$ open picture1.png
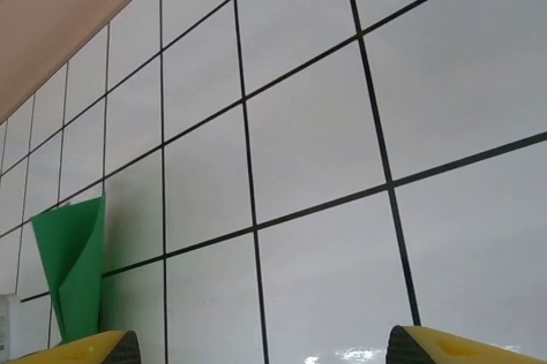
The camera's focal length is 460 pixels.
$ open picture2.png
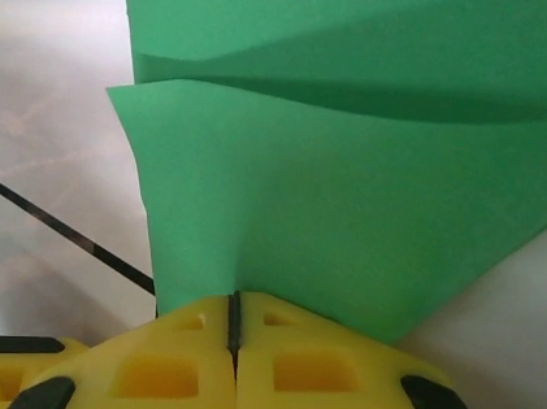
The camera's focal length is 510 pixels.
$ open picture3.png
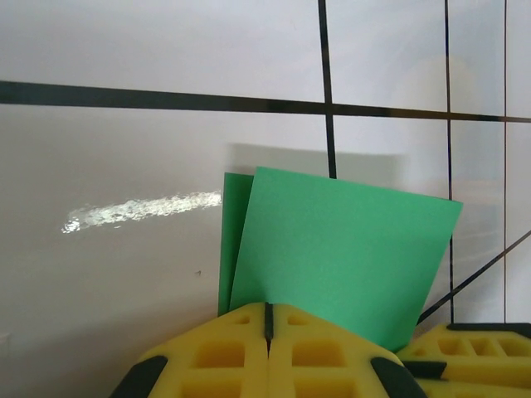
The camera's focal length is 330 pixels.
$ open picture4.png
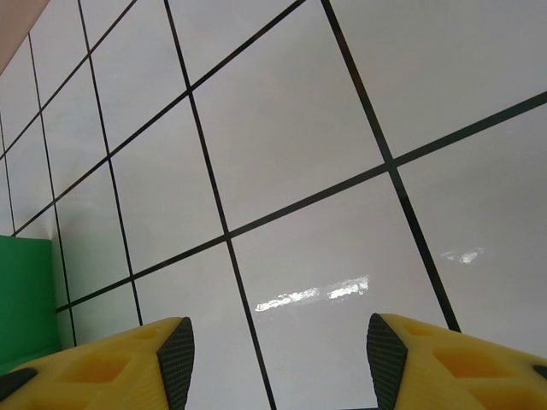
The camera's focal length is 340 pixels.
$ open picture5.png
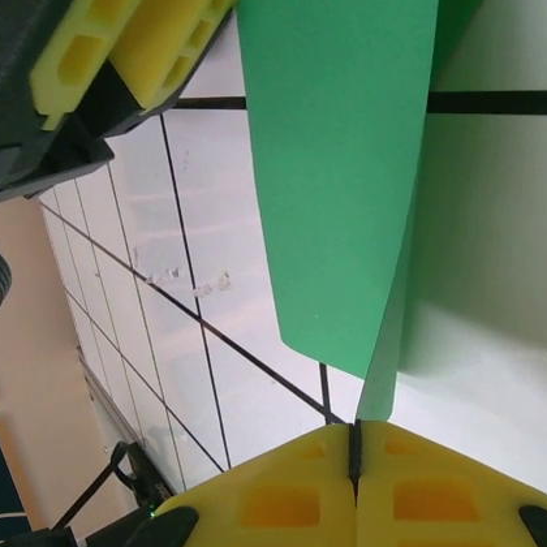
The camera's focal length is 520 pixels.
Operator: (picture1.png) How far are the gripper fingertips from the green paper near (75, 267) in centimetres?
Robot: approximately 32.6 cm
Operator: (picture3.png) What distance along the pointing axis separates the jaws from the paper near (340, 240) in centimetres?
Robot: approximately 2.1 cm
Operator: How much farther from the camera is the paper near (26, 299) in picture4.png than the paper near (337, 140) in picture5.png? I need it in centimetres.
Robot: 17.4 cm
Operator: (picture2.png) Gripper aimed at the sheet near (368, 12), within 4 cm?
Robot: no
